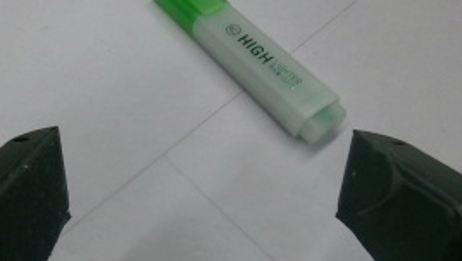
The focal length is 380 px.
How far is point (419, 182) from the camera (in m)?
0.075
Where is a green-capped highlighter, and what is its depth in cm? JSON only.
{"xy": [290, 92], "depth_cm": 15.7}
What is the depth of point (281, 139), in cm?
16.5
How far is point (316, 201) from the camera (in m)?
0.152
